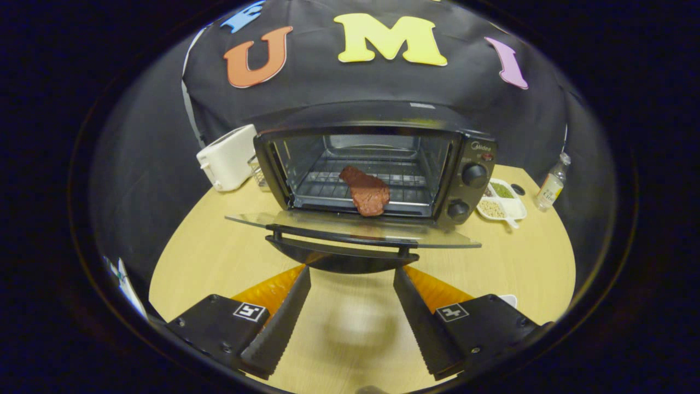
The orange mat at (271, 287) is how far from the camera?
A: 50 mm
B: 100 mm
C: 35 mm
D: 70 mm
B

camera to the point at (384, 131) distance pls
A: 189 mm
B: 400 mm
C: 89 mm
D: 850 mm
A

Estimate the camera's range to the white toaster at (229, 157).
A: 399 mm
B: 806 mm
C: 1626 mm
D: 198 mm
A

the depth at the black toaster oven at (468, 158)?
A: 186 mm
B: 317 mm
A

